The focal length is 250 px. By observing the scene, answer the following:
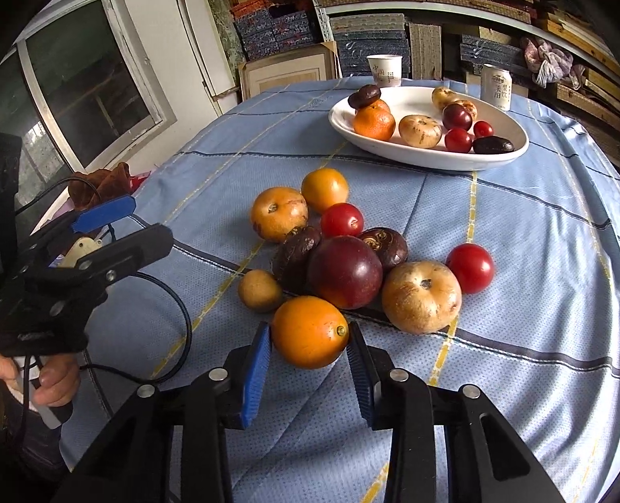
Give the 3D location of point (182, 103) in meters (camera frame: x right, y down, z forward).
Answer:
(-0.721, -0.858, 1.098)

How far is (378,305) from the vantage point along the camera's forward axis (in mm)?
143

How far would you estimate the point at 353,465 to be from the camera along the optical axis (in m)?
0.084

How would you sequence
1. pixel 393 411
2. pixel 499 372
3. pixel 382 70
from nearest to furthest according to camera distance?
pixel 393 411, pixel 499 372, pixel 382 70

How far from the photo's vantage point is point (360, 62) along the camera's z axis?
3.411ft

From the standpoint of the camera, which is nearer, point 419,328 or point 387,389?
point 387,389

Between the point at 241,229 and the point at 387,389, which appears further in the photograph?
the point at 241,229

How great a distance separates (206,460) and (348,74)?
1542 millimetres

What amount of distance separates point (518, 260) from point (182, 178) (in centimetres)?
42.3

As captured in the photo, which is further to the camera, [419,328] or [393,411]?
[419,328]

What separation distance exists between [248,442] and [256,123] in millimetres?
472

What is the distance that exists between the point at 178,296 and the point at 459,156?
26.3 centimetres

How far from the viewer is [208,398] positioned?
0.062m

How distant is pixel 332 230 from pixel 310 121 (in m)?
0.277

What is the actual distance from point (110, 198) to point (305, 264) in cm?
71.1

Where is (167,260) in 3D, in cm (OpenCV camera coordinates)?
(-14.3, 0.8, 22.2)

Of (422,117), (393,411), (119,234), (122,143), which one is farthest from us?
(122,143)

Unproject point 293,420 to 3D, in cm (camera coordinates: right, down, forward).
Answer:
(-0.8, 8.8, 10.7)

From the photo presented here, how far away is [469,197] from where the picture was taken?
0.185 meters

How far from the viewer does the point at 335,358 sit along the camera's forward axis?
0.359 ft

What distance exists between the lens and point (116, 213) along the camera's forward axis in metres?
0.158

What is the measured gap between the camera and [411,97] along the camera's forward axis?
322 millimetres

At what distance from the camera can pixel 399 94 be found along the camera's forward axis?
0.324 m
